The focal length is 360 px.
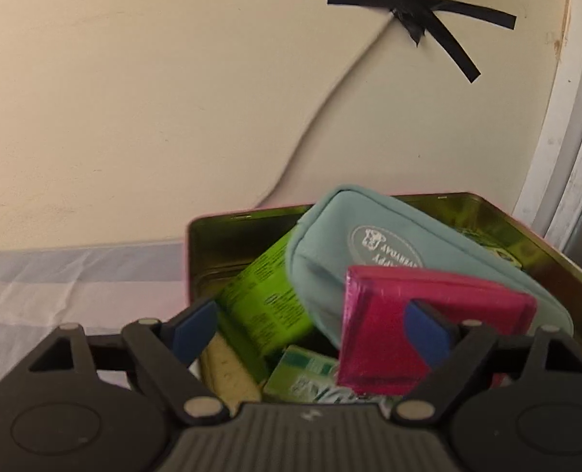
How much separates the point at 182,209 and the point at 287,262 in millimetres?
188

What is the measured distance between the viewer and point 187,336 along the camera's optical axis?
0.12m

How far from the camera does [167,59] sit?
0.890ft

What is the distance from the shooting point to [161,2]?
0.788 ft

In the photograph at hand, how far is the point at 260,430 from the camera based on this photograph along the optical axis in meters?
0.06

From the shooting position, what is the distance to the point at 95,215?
33.7 centimetres

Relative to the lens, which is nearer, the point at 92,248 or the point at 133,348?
the point at 133,348

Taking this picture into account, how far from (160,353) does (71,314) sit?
242 millimetres

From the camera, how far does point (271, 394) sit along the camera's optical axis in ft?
0.63

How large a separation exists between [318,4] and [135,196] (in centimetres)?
25.3

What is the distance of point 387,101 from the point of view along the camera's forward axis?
33.8cm

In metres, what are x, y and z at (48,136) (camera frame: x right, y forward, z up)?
(-0.235, 0.278, 0.093)

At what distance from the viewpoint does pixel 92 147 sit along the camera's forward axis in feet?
0.98

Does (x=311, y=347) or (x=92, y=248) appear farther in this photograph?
(x=92, y=248)

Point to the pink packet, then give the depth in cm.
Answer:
(383,328), 15.1 cm

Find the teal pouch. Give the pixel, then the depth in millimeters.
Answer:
[366, 238], 203 millimeters

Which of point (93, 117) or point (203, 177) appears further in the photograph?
point (203, 177)

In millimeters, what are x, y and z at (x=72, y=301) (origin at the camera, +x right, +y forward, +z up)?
(-197, 275, -60)

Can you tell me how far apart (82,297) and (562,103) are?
1.967 ft
